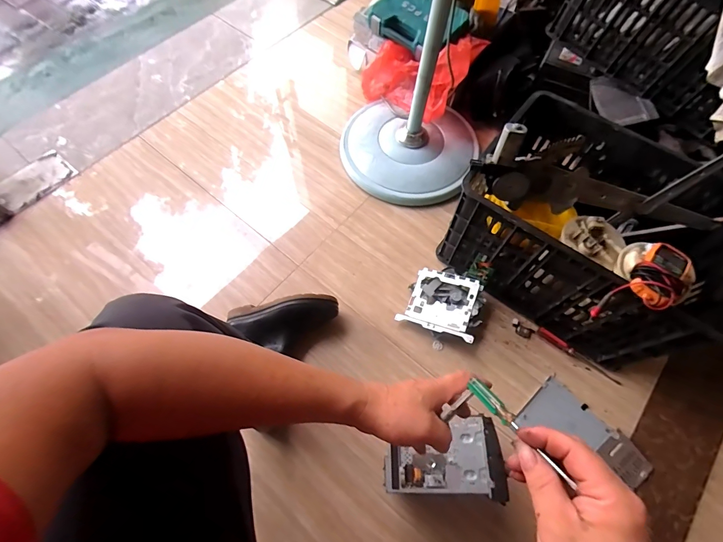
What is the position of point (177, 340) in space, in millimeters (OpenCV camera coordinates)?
(-146, 55, 287)

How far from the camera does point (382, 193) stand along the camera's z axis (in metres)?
1.006

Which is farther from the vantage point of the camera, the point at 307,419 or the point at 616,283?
the point at 616,283

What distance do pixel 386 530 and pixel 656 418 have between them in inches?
24.36

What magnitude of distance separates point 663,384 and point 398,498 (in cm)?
63.9

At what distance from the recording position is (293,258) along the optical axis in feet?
2.981

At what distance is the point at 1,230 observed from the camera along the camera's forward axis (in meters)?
0.869

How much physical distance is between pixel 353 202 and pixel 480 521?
768 millimetres

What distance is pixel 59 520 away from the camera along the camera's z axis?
32.3cm

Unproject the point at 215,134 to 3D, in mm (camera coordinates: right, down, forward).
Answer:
(-463, -432, 1153)

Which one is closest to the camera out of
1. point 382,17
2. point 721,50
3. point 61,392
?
point 61,392

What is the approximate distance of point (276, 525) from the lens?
0.678 metres

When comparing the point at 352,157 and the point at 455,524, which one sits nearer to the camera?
the point at 455,524

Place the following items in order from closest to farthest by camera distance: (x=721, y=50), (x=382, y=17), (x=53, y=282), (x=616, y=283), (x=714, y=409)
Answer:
(x=616, y=283), (x=721, y=50), (x=714, y=409), (x=53, y=282), (x=382, y=17)

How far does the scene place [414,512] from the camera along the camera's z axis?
2.239ft

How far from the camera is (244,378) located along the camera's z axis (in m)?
0.301

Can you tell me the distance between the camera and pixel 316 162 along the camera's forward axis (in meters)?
1.068

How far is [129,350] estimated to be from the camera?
0.861 feet

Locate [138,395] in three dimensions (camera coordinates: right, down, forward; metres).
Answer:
(-0.156, 0.087, 0.254)

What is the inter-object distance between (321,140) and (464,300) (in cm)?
64.9

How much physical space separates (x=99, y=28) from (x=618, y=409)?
2.810 meters

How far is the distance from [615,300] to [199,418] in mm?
714
